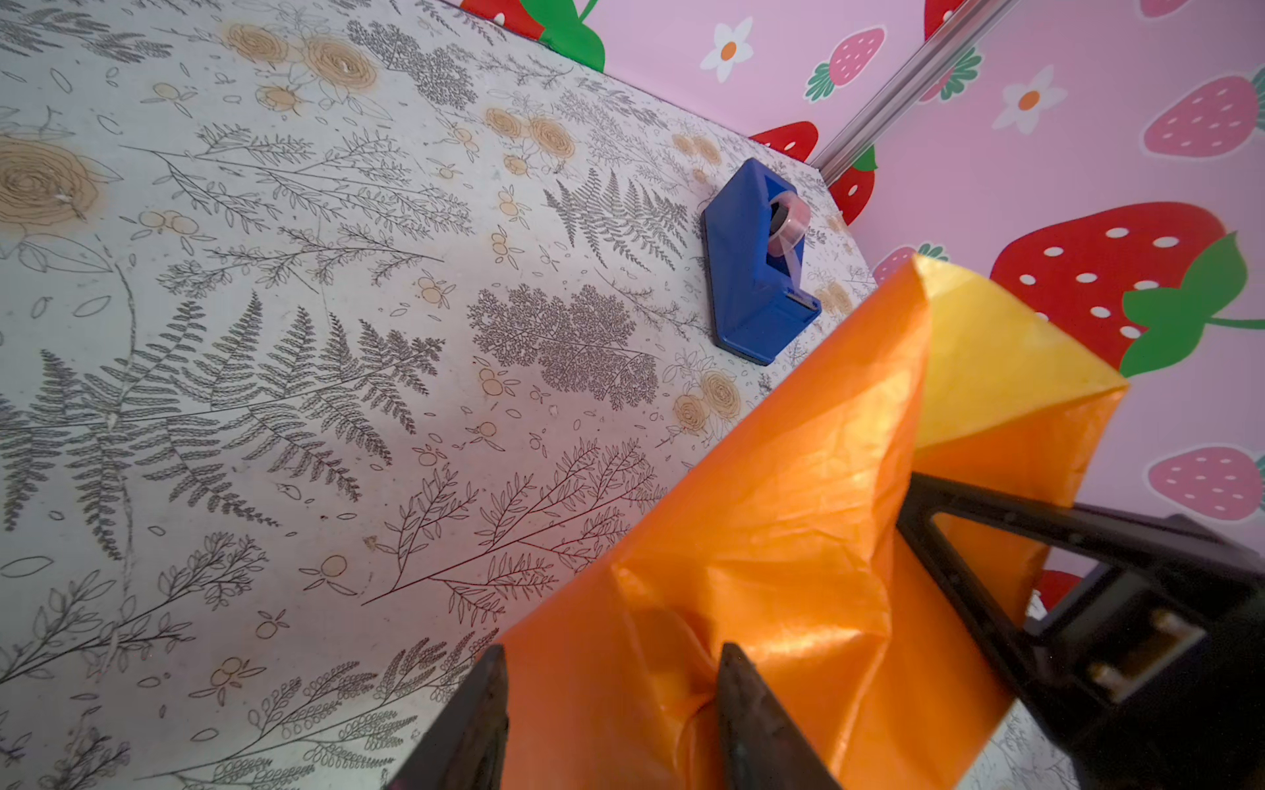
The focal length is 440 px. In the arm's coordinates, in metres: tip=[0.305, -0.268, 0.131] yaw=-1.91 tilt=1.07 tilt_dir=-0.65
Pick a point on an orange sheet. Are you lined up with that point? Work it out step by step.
Orange sheet: pixel (771, 561)
Where the gripper would land if lowered vertically: (610, 670)
Gap right in the picture ~ 0.023 m
Gap up in the picture ~ 0.019 m
Picture right, in the arm's axes = (cos(yaw), sin(yaw)) = (cos(-1.91), sin(-1.91)) = (-0.333, -0.943)
Picture up, in the arm's axes = (-sin(yaw), cos(yaw)) = (0.943, -0.333)
Move = gap right * picture right + gap up * picture up = 0.023 * (-0.333, -0.943) + 0.019 * (0.943, -0.333) = (0.010, -0.028) m
Goal = tip + move = (0.305, -0.268) + (0.010, -0.028) = (0.315, -0.296) m
Distance to move = sqrt(0.010**2 + (-0.028)**2) = 0.030 m
Lined up (within 0.02 m)? 0.030 >= 0.02, so no
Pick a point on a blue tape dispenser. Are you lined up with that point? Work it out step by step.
Blue tape dispenser: pixel (758, 215)
Where the gripper would land if lowered vertically: (610, 670)
Gap right in the picture ~ 0.167 m
Gap up in the picture ~ 0.305 m
Picture right, in the arm's axes = (cos(yaw), sin(yaw)) = (cos(-1.91), sin(-1.91)) = (-0.333, -0.943)
Picture up, in the arm's axes = (-sin(yaw), cos(yaw)) = (0.943, -0.333)
Move = gap right * picture right + gap up * picture up = 0.167 * (-0.333, -0.943) + 0.305 * (0.943, -0.333) = (0.232, -0.259) m
Goal = tip + move = (0.305, -0.268) + (0.232, -0.259) = (0.537, -0.527) m
Distance to move = sqrt(0.232**2 + (-0.259)**2) = 0.348 m
Lined up (within 0.02 m)? 0.348 >= 0.02, so no
